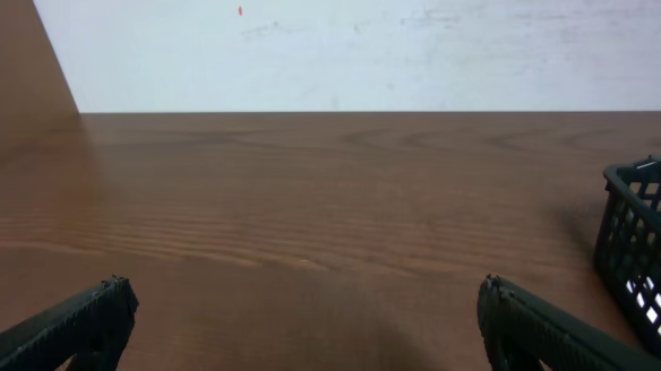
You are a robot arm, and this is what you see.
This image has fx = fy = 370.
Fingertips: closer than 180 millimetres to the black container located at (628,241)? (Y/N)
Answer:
N.
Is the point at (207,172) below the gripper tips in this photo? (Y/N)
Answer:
N.
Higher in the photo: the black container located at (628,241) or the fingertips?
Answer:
The black container located at (628,241).
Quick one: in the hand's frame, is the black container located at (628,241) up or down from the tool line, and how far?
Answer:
Down by 87 millimetres.
